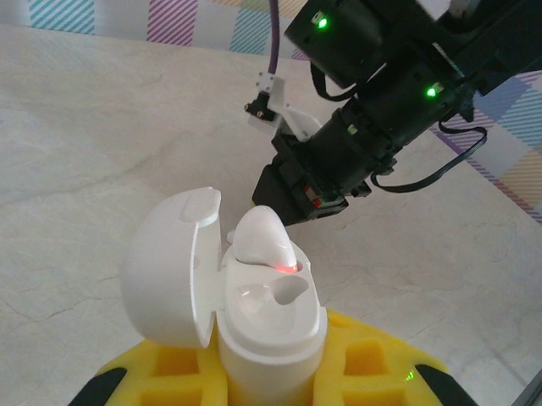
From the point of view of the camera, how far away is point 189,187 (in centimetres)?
37.5

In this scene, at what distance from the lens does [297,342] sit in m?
0.058

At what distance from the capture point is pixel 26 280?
24.9 cm

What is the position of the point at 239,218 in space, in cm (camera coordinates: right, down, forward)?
(-3.0, 1.6, 36.8)

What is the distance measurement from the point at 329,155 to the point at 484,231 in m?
0.412

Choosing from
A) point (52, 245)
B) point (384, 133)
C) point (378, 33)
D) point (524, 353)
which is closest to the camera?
point (378, 33)

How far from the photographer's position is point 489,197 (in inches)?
24.51

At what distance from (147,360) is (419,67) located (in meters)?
0.227

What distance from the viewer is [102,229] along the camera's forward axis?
0.301 m

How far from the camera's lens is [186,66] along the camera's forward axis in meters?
0.576

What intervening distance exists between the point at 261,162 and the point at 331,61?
24.4 centimetres

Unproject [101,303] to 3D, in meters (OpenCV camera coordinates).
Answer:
(-0.128, 0.077, 0.256)

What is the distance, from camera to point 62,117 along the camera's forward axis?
1.259 feet

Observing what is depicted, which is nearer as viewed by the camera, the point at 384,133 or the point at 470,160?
the point at 384,133

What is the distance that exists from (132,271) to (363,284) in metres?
0.339

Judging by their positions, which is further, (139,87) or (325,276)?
(139,87)

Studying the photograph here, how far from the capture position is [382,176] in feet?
1.766

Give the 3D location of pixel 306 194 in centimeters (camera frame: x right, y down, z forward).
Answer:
(3.1, -0.8, 25.5)

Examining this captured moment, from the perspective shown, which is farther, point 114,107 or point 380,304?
point 114,107

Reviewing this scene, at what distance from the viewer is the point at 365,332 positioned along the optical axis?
0.229ft

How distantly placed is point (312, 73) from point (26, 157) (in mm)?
288

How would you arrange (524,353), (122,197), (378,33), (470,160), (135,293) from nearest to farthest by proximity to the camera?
(135,293), (378,33), (122,197), (524,353), (470,160)

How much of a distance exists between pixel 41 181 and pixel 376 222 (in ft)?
1.276
